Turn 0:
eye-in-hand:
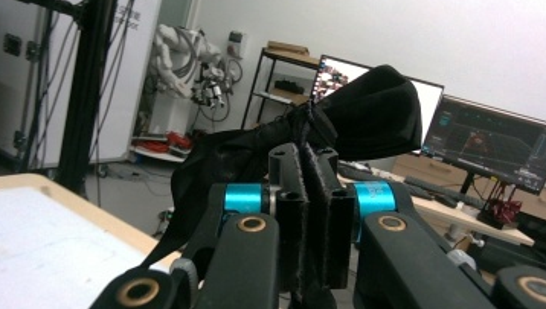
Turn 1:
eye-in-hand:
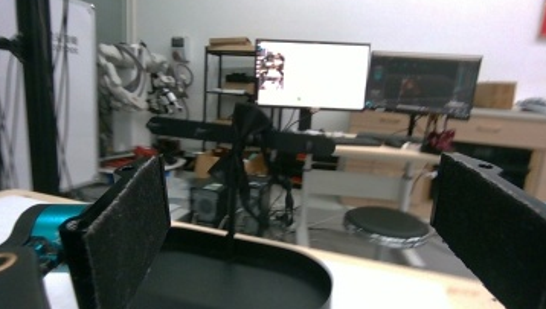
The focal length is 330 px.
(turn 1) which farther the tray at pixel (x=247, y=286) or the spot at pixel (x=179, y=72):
The spot at pixel (x=179, y=72).
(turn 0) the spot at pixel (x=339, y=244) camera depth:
8.4 centimeters.
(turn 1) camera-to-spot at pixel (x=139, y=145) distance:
317.4 centimeters.
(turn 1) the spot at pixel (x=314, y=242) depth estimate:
199.0 centimeters.
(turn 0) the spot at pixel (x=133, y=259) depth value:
44.6 centimeters.
